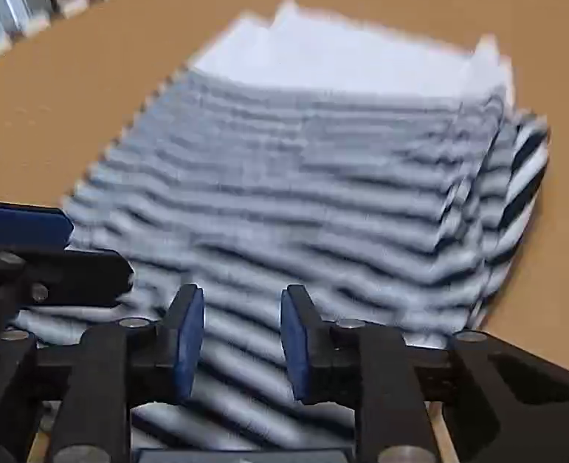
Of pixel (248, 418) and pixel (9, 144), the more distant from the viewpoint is pixel (9, 144).
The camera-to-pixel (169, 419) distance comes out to 18.1cm.
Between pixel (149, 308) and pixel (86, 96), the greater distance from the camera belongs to pixel (86, 96).
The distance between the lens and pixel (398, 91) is 28.4cm.
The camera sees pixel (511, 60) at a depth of 32.1cm.
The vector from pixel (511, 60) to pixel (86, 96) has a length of 28.8cm.
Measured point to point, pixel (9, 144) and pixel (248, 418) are 25.7cm apart.
